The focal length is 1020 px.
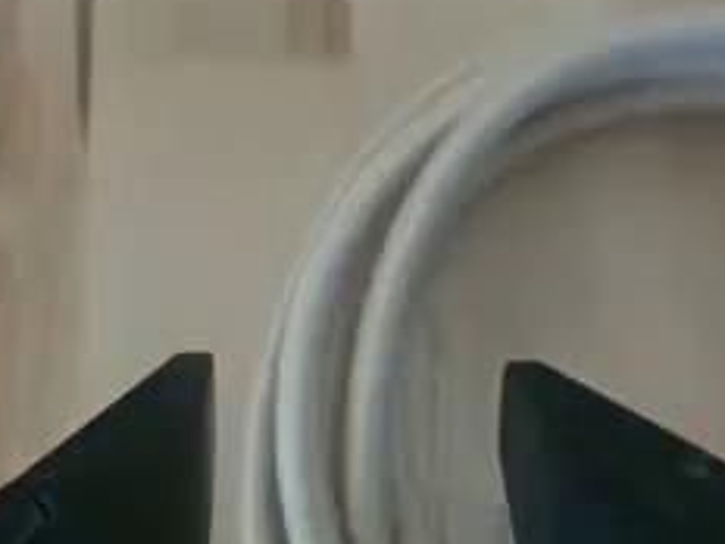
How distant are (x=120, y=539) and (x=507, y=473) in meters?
0.05

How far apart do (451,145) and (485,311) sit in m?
0.03

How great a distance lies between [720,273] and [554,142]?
31mm

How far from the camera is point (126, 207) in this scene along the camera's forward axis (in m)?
0.15

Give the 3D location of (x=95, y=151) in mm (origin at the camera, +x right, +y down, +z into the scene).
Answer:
(-40, -18, 148)

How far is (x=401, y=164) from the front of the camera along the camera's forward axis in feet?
0.48

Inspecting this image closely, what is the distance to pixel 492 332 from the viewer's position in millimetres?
150

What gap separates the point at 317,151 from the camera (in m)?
0.15

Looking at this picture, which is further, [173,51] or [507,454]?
[173,51]

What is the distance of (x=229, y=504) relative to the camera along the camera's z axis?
13.6cm

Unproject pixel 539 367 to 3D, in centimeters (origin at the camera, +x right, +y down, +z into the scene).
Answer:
(1.8, 1.0, 10.7)

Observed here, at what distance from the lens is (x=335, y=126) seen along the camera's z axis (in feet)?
0.51

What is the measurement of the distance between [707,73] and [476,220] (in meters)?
0.04

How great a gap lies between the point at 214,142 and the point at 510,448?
0.229 ft

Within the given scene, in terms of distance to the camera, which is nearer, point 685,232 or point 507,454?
point 507,454

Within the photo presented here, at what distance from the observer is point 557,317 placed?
0.15m

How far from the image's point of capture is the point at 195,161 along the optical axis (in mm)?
150

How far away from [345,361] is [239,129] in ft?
0.13

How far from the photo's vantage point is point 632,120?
0.16m

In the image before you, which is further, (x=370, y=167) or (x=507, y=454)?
(x=370, y=167)

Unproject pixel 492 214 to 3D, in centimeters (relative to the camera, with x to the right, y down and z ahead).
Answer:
(1.9, -0.9, 15.6)
